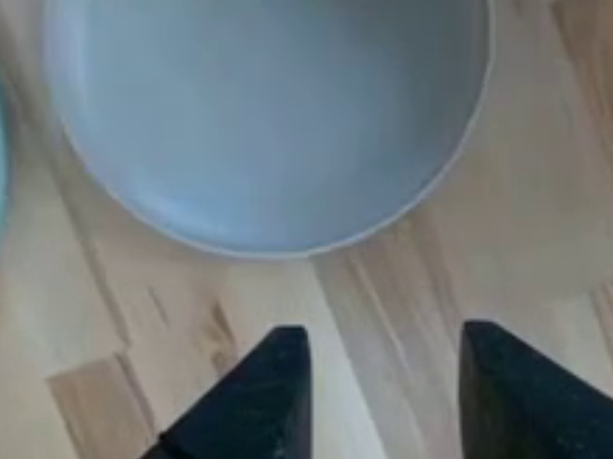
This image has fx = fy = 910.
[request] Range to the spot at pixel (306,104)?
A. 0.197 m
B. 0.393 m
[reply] B.
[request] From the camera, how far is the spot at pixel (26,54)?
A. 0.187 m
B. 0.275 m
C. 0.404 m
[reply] C.
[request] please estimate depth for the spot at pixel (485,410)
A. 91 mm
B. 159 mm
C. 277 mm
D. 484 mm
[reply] A.
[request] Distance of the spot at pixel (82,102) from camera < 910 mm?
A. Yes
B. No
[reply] A.
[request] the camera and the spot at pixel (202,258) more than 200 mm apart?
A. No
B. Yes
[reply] B.
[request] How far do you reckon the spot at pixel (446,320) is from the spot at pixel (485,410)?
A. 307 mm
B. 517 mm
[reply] A.
